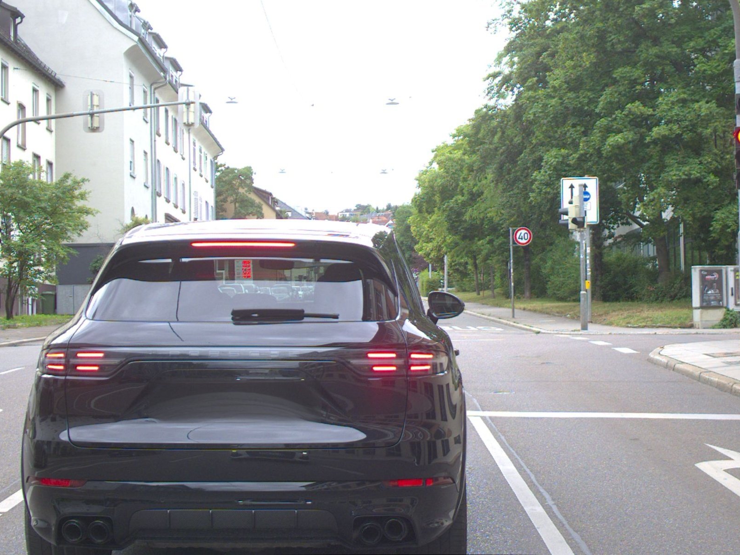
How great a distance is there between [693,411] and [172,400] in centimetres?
1030

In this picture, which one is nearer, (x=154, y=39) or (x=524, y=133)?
(x=524, y=133)

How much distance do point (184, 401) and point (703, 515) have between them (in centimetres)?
413

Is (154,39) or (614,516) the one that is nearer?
(614,516)

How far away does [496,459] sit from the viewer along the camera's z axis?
11.8m

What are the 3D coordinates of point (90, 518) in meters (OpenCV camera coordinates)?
(-1.13, 0.97, 6.46)

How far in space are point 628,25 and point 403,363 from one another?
3806cm

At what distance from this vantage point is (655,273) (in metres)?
55.7

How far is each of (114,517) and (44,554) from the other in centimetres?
74

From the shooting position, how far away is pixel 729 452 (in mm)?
12475

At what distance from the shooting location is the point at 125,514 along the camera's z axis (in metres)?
6.47

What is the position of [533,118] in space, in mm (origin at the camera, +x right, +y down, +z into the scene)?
(5652, -5489, 54871)

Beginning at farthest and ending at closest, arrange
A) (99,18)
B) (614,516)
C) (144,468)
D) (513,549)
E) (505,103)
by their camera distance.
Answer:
(99,18) > (505,103) > (614,516) > (513,549) > (144,468)

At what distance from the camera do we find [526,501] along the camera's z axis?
9.81 meters

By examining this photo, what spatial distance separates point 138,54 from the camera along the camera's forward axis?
230ft

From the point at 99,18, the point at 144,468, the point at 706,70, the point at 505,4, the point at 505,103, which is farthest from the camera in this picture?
the point at 99,18

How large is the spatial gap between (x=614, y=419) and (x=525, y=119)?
42.4 meters

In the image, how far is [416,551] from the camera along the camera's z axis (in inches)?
263

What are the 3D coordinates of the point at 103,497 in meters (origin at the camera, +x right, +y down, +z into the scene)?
(-1.09, 0.89, 6.47)

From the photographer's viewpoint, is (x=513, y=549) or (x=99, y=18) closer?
(x=513, y=549)

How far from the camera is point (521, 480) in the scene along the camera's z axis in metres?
10.8

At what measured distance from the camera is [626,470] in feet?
36.9

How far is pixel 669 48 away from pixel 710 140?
3.14 metres
